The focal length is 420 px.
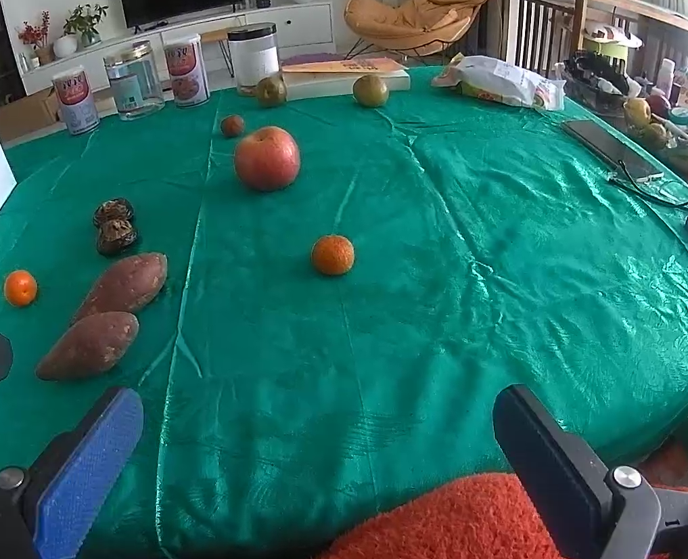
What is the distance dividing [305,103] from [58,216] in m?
0.391

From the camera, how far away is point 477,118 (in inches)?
21.28

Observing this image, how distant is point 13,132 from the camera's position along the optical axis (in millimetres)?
2129

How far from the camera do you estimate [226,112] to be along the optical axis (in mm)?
594

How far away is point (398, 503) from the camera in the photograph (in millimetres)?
198

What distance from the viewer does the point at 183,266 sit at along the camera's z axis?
0.337m

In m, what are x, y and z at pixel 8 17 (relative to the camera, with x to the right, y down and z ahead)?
(-2.442, -1.931, 1.849)

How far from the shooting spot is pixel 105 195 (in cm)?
43.5

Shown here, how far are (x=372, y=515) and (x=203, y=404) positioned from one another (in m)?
0.122

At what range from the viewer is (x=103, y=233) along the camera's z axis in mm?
342

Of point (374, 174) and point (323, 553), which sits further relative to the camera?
point (374, 174)

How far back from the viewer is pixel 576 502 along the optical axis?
0.216ft

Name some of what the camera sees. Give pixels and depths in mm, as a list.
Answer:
- tabletop [479, 276]: 315 mm

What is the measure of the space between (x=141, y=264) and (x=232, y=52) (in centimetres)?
49.0

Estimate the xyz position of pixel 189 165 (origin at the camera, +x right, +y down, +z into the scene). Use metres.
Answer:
(-0.187, -0.139, 0.472)

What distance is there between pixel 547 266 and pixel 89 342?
352mm

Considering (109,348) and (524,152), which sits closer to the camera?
(109,348)

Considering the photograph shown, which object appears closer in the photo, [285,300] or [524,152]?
[285,300]
